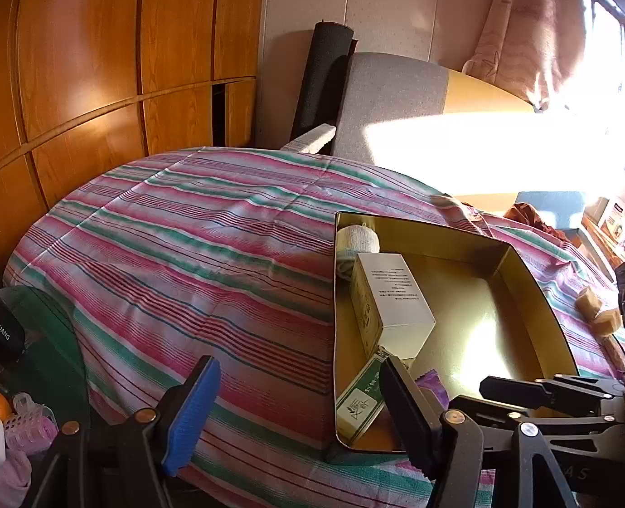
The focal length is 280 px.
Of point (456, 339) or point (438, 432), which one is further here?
point (456, 339)

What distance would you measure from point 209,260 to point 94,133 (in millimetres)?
589

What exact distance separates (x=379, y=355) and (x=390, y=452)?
0.085 meters

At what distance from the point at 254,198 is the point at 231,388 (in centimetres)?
32.2

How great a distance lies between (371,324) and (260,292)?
0.413 ft

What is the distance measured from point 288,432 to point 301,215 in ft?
1.025

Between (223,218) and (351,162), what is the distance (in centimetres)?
30.0

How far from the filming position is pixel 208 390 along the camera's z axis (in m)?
0.093

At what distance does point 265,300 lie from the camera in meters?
0.286

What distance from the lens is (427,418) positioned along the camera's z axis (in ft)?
0.225

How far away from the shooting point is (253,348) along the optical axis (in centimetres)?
23.7

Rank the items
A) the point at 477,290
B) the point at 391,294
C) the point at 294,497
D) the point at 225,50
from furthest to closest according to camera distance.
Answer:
1. the point at 225,50
2. the point at 477,290
3. the point at 391,294
4. the point at 294,497

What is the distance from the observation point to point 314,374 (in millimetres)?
223

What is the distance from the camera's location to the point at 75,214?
391 mm

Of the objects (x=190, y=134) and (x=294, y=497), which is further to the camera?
(x=190, y=134)

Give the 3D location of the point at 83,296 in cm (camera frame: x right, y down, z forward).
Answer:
(-27.2, 4.2, 24.6)

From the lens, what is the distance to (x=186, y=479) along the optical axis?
5.75 inches

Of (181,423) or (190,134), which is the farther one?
(190,134)

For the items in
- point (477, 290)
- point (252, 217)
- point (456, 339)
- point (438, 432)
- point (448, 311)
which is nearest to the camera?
point (438, 432)

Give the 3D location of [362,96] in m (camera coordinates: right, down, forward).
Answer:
(0.193, -0.603, 0.928)

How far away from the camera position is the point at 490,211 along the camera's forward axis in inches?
36.56

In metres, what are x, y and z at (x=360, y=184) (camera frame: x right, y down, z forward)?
(0.092, -0.136, 0.524)

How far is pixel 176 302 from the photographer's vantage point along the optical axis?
0.266 m
